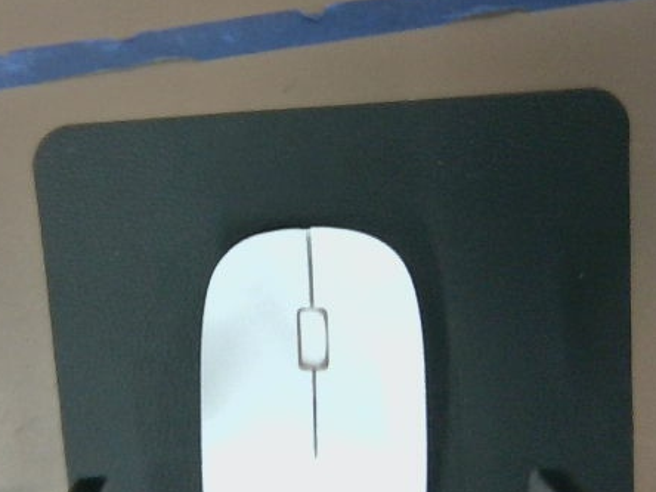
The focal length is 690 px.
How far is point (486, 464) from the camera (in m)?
0.200
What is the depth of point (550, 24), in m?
0.187
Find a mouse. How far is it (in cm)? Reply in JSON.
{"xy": [313, 395], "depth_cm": 17.9}
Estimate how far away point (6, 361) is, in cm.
19.5
